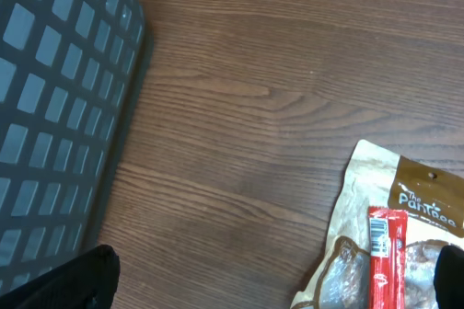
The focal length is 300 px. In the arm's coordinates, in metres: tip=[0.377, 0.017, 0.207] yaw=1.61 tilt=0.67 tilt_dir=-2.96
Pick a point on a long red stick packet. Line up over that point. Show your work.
Long red stick packet: at (387, 219)
Going straight down, the gripper lands at: (295, 234)
Gap right in the image: about 0.082 m
Gap up in the image: about 0.016 m
Image right, in the arm's axes = (cos(yaw), sin(yaw)) = (cos(1.61), sin(1.61)) = (-0.039, 0.999)
Image up, in the arm's axes = (-sin(yaw), cos(yaw)) = (-0.999, -0.039)
Move = gap right * image right + gap up * image up = 0.082 * (-0.039, 0.999) + 0.016 * (-0.999, -0.039) = (-0.019, 0.081) m
Goal = tip + move = (0.377, 0.017) + (-0.019, 0.081) = (0.358, 0.098) m
Distance to move = sqrt((-0.019)^2 + 0.081^2) = 0.083 m
Already lined up (within 0.02 m)? 0.083 >= 0.02, so no
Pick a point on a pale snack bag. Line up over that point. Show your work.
Pale snack bag: at (460, 215)
Going straight down, the gripper lands at: (295, 234)
Gap right in the image: about 0.150 m
Gap up in the image: about 0.019 m
Image right, in the arm's axes = (cos(yaw), sin(yaw)) = (cos(1.61), sin(1.61)) = (-0.039, 0.999)
Image up, in the arm's axes = (-sin(yaw), cos(yaw)) = (-0.999, -0.039)
Move = gap right * image right + gap up * image up = 0.150 * (-0.039, 0.999) + 0.019 * (-0.999, -0.039) = (-0.025, 0.149) m
Goal = tip + move = (0.377, 0.017) + (-0.025, 0.149) = (0.352, 0.166) m
Distance to move = sqrt((-0.025)^2 + 0.149^2) = 0.151 m
Already lined up (within 0.02 m)? 0.151 >= 0.02, so no
